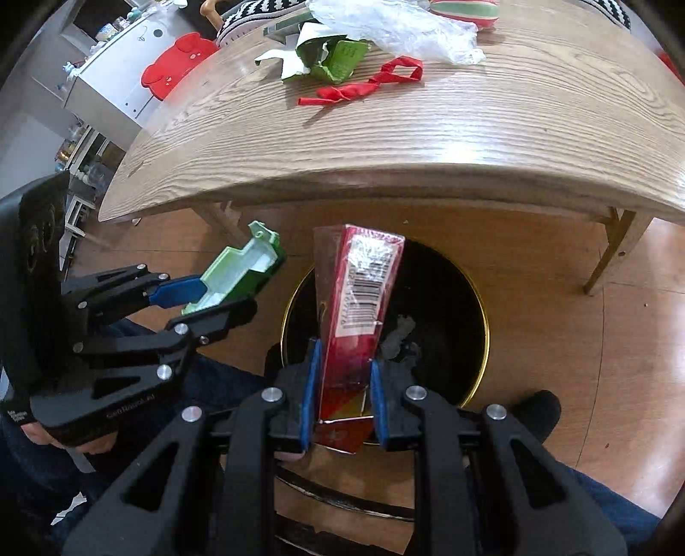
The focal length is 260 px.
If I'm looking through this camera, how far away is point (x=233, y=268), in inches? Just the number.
5.9
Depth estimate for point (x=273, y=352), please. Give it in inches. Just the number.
20.8
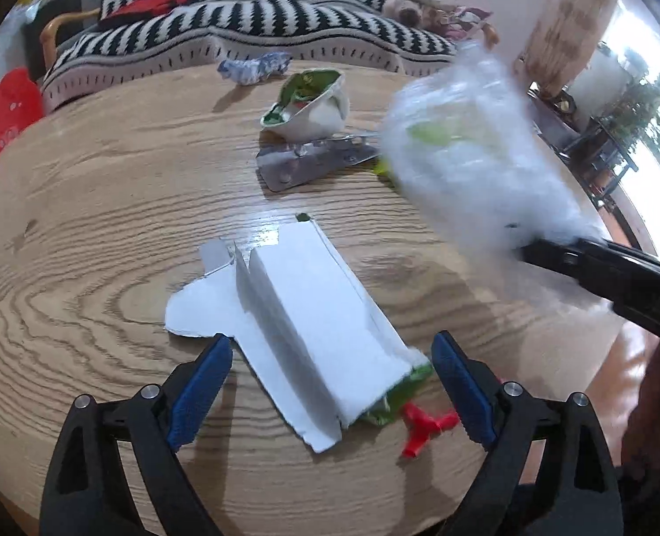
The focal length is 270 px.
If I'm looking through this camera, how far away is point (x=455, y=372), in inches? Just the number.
3.4
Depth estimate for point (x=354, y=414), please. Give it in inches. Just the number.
3.8
